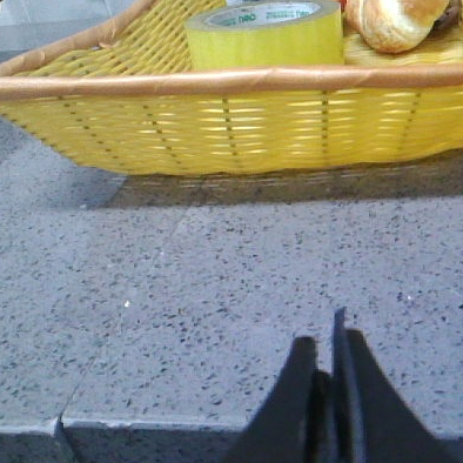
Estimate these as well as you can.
Suppose you stand behind the camera facing the same way. Which shoulder, left or right, is the croissant farther from? -> left
Sweeping your gaze from the left side of the picture, which of the tape or the croissant would you notice earlier? -> the tape
